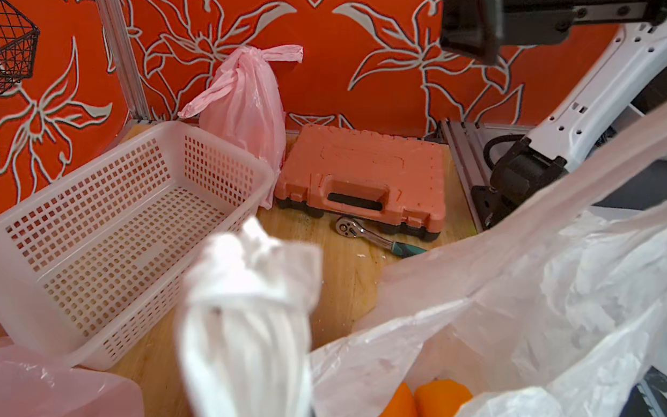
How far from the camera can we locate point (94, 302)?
467mm

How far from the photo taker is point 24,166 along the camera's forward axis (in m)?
0.53

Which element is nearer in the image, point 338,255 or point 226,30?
point 338,255

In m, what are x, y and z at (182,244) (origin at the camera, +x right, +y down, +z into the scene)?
(-0.239, 0.053, 0.544)

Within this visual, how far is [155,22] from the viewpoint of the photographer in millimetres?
701

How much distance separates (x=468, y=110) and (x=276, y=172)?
18.89 inches

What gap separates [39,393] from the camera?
0.29 m

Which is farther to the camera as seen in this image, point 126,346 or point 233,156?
point 233,156

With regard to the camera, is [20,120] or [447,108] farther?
[447,108]

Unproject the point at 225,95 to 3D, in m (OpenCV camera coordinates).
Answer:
(-0.179, -0.175, 0.559)

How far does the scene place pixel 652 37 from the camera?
0.47m

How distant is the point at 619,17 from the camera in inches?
9.65

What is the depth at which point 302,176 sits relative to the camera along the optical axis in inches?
23.65

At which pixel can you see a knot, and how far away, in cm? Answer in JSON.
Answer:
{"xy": [249, 59], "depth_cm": 56.7}

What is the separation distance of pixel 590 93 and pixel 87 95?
849 millimetres

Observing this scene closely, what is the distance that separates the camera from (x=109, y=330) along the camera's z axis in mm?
347

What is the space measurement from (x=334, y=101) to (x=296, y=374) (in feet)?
2.59

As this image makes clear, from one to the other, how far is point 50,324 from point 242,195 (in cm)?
30.5
